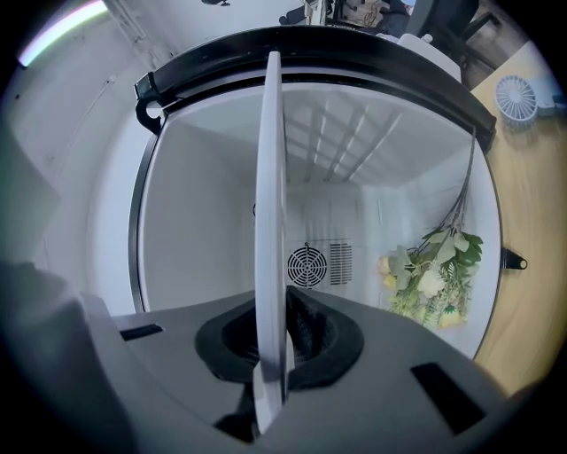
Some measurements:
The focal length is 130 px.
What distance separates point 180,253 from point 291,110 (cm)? 18.9 cm.
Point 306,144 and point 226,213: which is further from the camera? Point 226,213.
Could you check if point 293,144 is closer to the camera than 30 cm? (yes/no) Yes.
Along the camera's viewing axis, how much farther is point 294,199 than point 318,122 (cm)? 15.9 cm.
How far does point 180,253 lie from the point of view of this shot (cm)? 12.5 cm.
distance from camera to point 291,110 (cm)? 10.9 cm.
